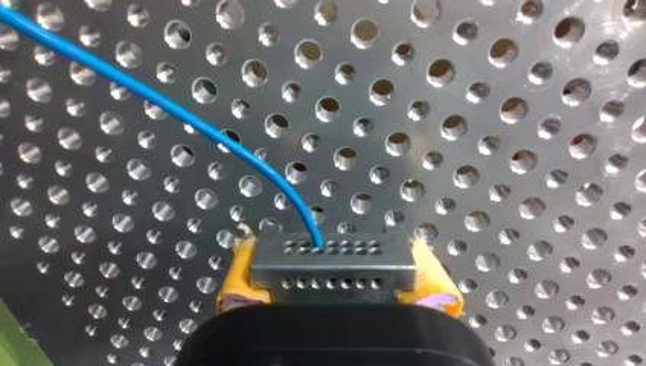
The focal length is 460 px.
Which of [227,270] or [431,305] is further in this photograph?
[227,270]

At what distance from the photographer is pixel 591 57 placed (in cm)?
14.7

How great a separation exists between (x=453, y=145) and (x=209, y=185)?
0.095 meters

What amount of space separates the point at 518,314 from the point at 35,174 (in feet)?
0.692

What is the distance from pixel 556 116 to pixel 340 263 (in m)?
0.097

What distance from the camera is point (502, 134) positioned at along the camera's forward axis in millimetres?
162

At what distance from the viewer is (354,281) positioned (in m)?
0.113

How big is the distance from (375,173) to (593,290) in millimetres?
103

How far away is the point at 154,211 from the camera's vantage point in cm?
19.2

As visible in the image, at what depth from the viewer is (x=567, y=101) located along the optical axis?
0.509 feet

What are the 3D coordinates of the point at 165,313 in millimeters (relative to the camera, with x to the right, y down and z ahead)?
(-77, 57, 223)

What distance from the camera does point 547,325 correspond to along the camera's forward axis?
20.3 centimetres

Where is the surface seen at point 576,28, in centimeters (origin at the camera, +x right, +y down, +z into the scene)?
(7.9, -5.2, 14.4)

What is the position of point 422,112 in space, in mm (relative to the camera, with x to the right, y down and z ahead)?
(35, -30, 163)

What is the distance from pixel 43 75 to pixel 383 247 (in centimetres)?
14.0

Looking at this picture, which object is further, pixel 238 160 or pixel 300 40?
pixel 238 160

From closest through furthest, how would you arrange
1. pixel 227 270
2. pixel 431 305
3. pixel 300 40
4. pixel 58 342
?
pixel 431 305
pixel 300 40
pixel 227 270
pixel 58 342

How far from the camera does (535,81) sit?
6.02 inches

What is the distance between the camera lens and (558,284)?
0.190m

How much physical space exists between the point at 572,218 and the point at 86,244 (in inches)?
7.94

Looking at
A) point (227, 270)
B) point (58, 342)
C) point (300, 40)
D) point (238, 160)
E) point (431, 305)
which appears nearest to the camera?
point (431, 305)

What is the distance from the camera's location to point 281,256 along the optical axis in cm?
11.8
